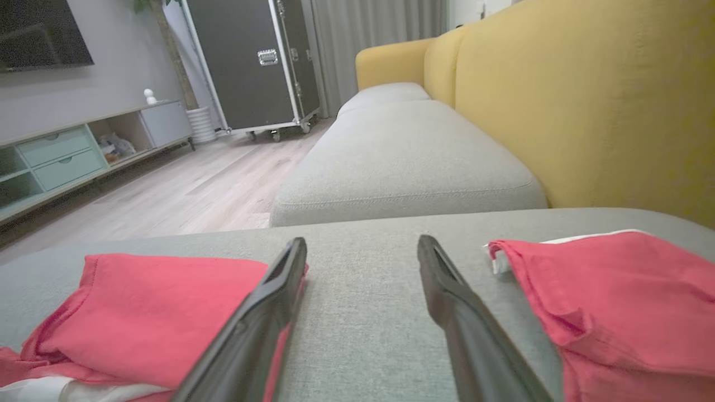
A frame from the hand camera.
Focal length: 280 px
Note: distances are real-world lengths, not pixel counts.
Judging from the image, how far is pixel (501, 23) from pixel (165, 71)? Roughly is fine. Close to 3.3 meters.
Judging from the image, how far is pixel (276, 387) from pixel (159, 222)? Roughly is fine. Close to 1.5 meters.
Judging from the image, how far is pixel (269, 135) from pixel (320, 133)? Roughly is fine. Close to 0.6 meters.
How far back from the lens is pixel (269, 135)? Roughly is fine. About 2.8 meters from the camera.
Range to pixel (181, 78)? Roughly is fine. Its depth is about 2.7 meters.
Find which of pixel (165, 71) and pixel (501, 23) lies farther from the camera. Pixel (165, 71) is more distant.
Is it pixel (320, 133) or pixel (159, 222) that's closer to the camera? It looks like pixel (159, 222) is nearer.
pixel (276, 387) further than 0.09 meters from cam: yes
